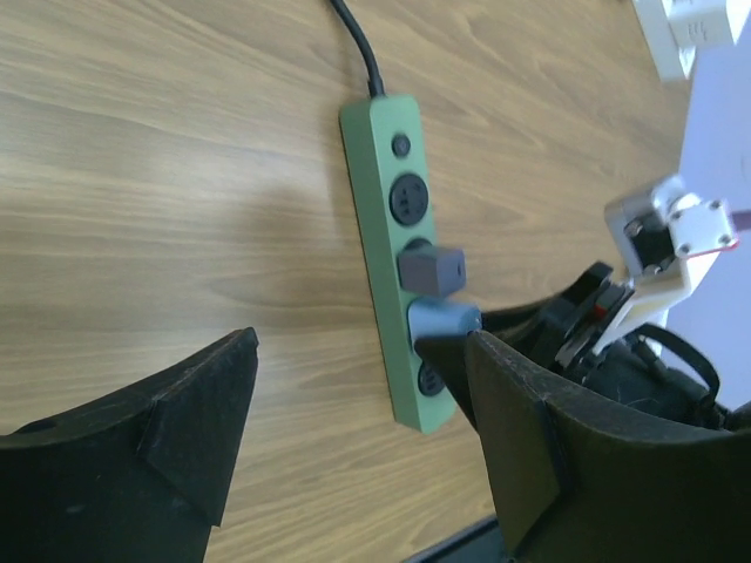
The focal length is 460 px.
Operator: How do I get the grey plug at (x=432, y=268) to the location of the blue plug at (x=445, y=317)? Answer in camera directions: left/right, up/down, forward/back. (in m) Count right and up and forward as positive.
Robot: (+0.010, -0.031, +0.015)
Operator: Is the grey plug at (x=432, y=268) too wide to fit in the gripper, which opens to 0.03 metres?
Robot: yes
